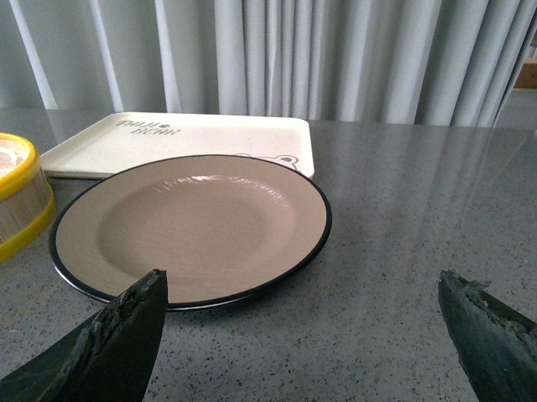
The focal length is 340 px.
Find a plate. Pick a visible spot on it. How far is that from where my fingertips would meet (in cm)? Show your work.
Where the fingertips would meet: pixel (294, 280), depth ≈ 10.0 cm
Plate: pixel (232, 224), depth ≈ 31.6 cm
Forward = object depth - fingertip depth = 31.6 - 10.0 = 21.6 cm
Right of the fingertips ≈ -4.2 cm
Down from the fingertips ≈ -0.5 cm
Total distance = √(forward² + right² + down²) = √(21.6² + (-4.2)² + (-0.5)²) = 22.0 cm
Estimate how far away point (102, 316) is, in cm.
7.6
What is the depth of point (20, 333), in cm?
23.1
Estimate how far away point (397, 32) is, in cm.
62.3
